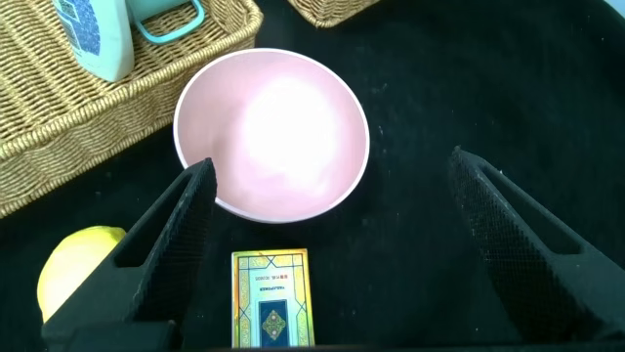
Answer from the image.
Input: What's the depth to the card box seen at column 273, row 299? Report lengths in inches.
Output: 9.5 inches.
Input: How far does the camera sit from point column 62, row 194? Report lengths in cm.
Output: Point column 62, row 194 sits about 25.3 centimeters away.
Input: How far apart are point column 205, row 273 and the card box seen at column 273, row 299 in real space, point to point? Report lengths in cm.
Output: Around 5.9 centimeters, point to point.
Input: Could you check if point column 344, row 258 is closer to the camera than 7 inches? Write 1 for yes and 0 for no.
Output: 0
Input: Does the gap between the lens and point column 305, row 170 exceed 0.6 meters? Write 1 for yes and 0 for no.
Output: 0
